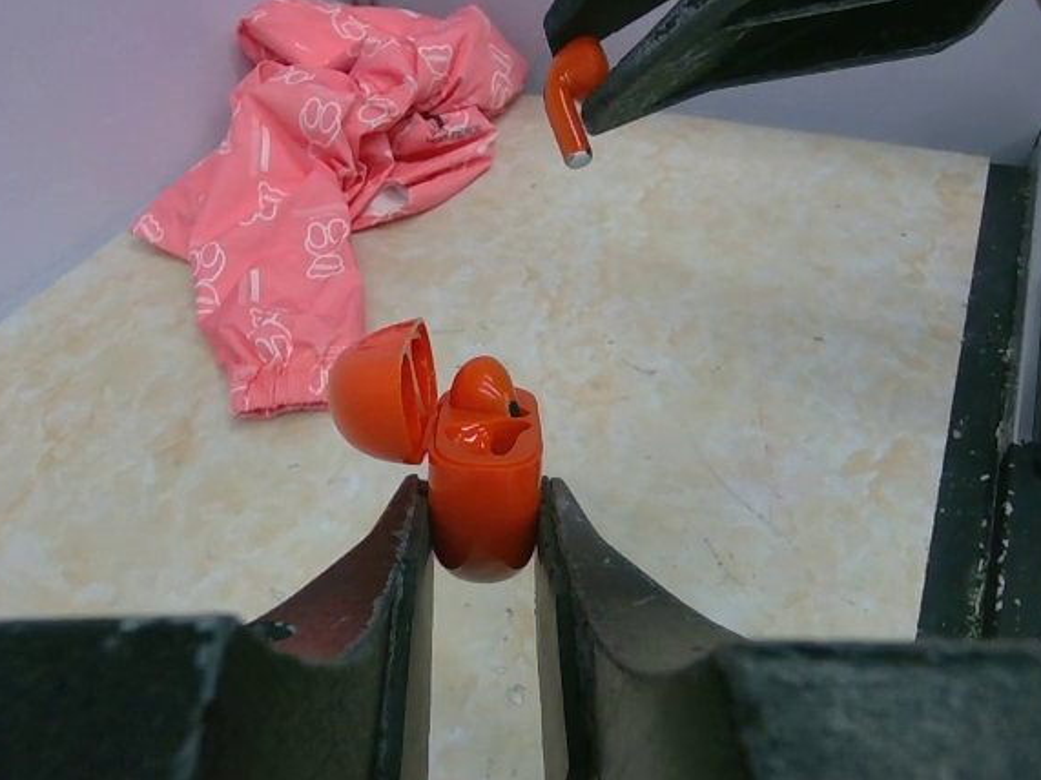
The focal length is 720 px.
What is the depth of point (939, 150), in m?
0.62
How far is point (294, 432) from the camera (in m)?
0.48
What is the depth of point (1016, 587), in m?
0.35
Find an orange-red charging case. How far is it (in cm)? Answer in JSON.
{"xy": [478, 436], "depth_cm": 12.7}
